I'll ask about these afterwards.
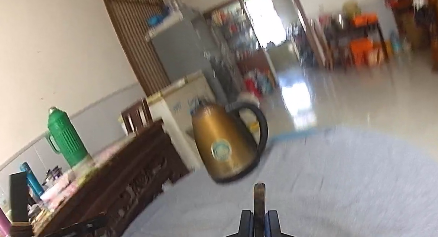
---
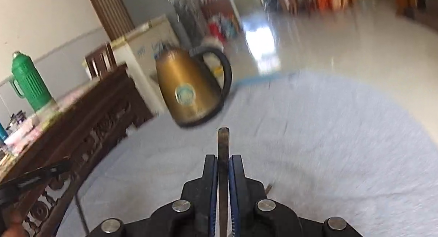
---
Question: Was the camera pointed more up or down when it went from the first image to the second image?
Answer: down

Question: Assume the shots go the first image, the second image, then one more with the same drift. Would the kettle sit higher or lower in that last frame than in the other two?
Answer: higher

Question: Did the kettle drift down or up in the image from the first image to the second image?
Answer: up

